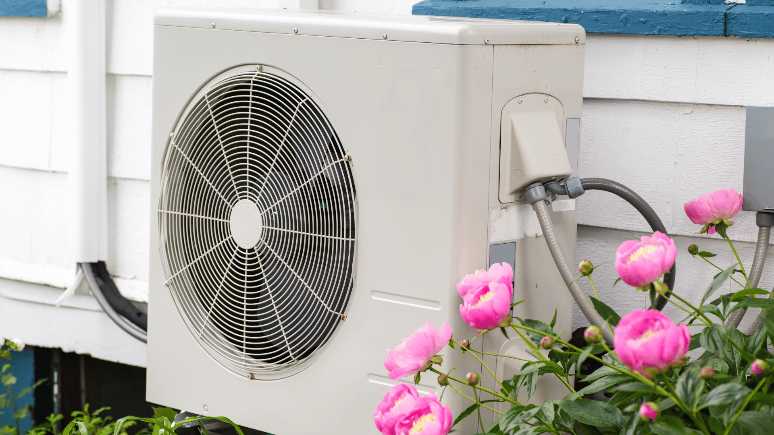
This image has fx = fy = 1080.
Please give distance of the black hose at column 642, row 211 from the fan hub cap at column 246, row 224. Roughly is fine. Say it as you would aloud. Sixty-seven centimetres.
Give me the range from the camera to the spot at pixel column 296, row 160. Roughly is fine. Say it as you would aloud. One hundred seventy-five centimetres.
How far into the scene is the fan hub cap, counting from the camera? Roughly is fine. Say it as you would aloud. One hundred eighty centimetres.
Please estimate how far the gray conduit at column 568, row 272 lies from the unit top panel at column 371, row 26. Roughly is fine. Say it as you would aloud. Forty-nine centimetres.
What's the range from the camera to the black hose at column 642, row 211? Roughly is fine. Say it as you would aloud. One hundred eighty-four centimetres.
